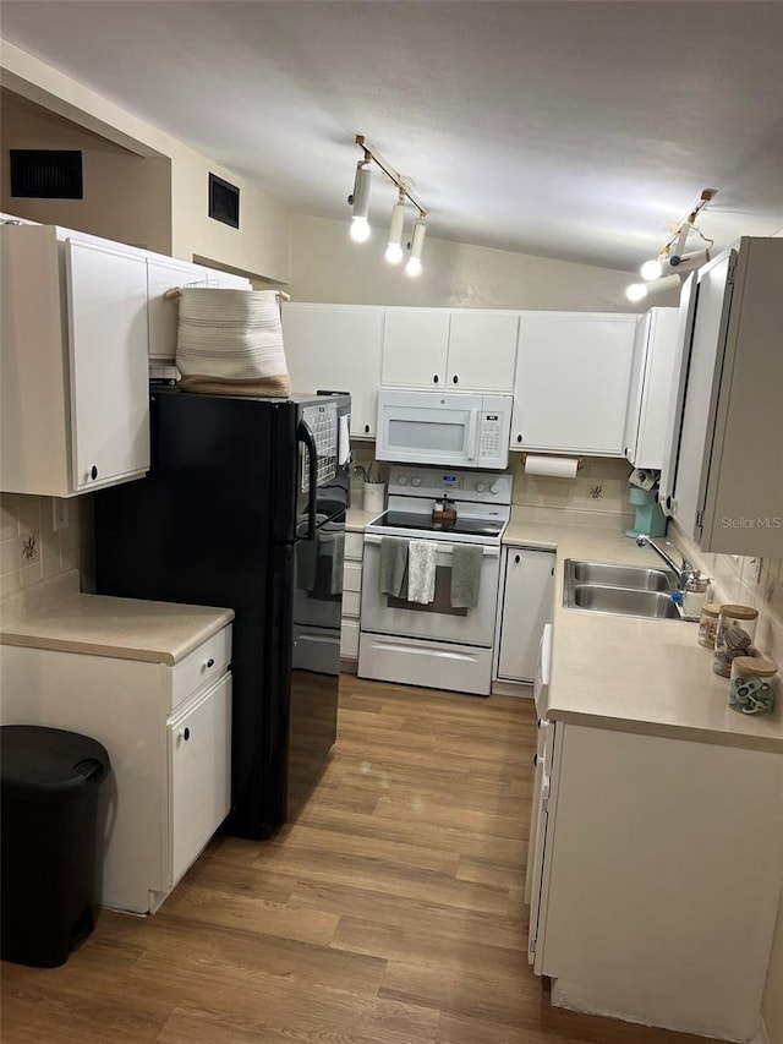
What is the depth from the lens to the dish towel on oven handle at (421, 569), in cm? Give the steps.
Edges: (422, 541), (421, 605)
Actual span across the view ≈ 33.3 cm
Span in pixels = √((422 - 421)² + (605 - 541)²) = 64 px
Focal length ≈ 790 px
Distance = focal length × actual span / span in pixels = 790 × 33.3 / 64 = 411.0 cm
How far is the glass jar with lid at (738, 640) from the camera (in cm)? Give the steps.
Edges: (735, 604), (728, 678)
Actual span across the view ≈ 22.2 cm
Span in pixels = √((735 - 728)² + (678 - 604)²) = 74 px
Distance = focal length × actual span / span in pixels = 790 × 22.2 / 74 = 237.0 cm
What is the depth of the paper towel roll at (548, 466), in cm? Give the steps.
Edges: (523, 464), (578, 469)
Actual span across the view ≈ 30.5 cm
Span in pixels = √((578 - 523)² + (469 - 464)²) = 55 px
Distance = focal length × actual span / span in pixels = 790 × 30.5 / 55 = 438.1 cm
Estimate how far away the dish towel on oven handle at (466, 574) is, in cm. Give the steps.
Edges: (468, 545), (462, 610)
Actual span across the view ≈ 33.3 cm
Span in pixels = √((468 - 462)² + (610 - 545)²) = 65 px
Distance = focal length × actual span / span in pixels = 790 × 33.3 / 65 = 404.7 cm
